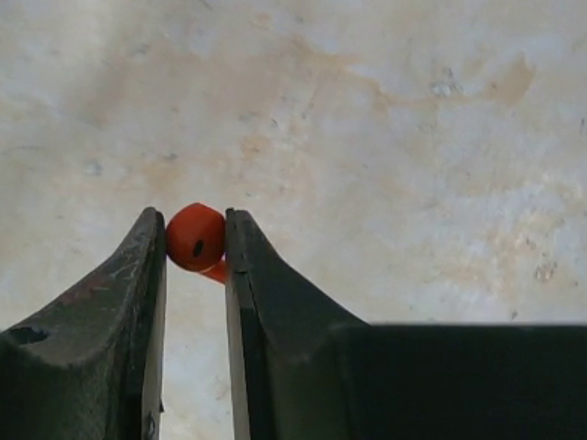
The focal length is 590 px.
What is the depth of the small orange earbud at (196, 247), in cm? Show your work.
Real size ≈ 1.6 cm
Opposite edges: (196, 203), (196, 272)
Size in pixels = 272 - 203 = 69 px
Distance from the camera = focal length × real size / size in pixels = 590 × 1.6 / 69 = 13.7 cm
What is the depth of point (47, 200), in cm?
31.0
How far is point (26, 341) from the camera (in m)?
0.066
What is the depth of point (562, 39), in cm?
23.2
